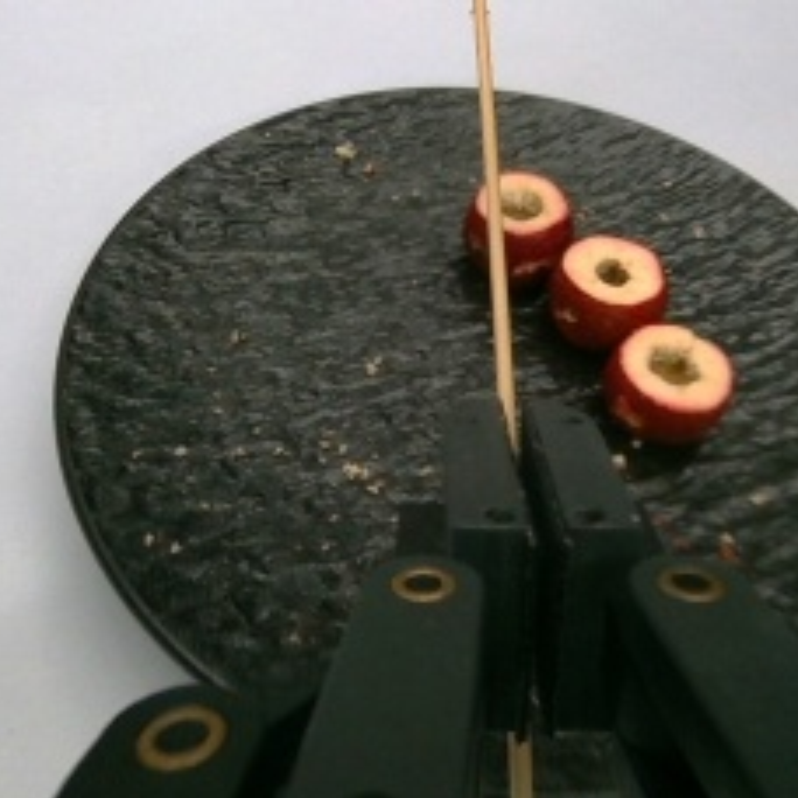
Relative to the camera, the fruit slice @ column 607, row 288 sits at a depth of 190 mm.
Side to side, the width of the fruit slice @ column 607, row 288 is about 29 mm.
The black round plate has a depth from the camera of 189 mm.
